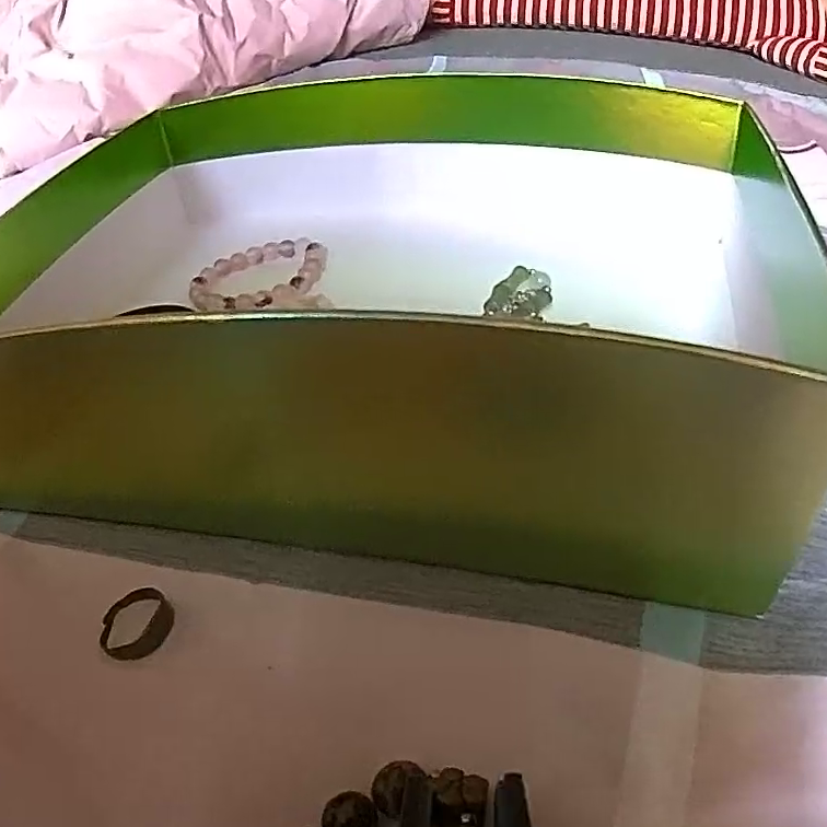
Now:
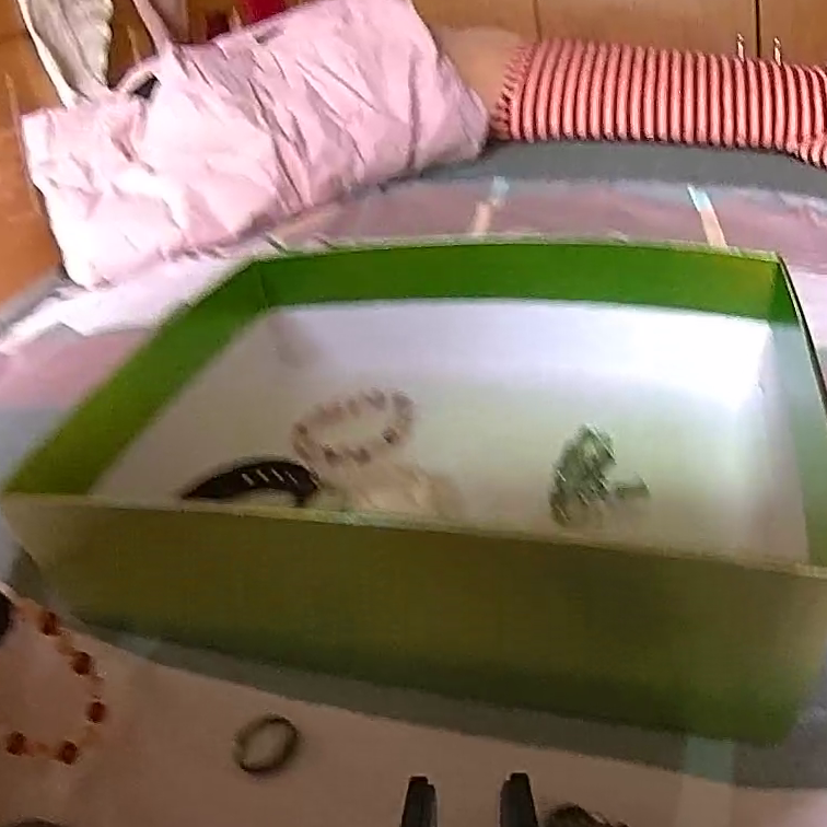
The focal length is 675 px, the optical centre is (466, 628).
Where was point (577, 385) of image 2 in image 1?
[512, 234]
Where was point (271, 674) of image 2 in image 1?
[147, 541]
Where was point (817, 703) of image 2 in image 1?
[800, 573]
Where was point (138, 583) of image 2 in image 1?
out of view
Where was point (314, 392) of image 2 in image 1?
[218, 248]
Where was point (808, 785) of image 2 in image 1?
[795, 669]
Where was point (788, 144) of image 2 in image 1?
[748, 42]
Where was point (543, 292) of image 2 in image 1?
[477, 132]
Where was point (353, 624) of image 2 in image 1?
[233, 465]
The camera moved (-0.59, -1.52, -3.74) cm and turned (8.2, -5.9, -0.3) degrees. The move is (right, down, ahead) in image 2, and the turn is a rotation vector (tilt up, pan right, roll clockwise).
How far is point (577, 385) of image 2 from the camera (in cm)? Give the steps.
In image 1: (512, 234)
Lens distortion: too large to triangulate
Depth ~ 31.3 cm
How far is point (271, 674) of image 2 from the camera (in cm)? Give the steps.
In image 1: (147, 541)
Lens distortion: too large to triangulate
Depth ~ 22.5 cm
